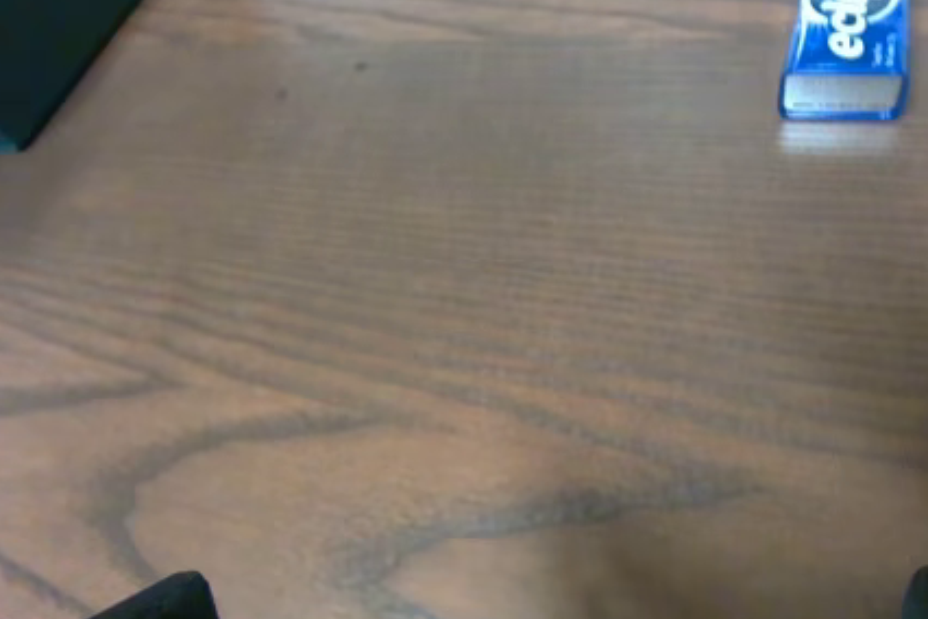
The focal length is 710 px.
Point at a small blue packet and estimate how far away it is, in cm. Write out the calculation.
Position in the image: (846, 81)
Edge pixels: (789, 50), (907, 50)
Apparent size = 907 - 789 = 118 px
True size ≈ 3.6 cm
Depth = focal length × true size / apparent size = 710 × 3.6 / 118 = 21.7 cm
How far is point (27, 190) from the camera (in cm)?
31.9
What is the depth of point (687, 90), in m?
0.262
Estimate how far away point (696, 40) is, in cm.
27.4
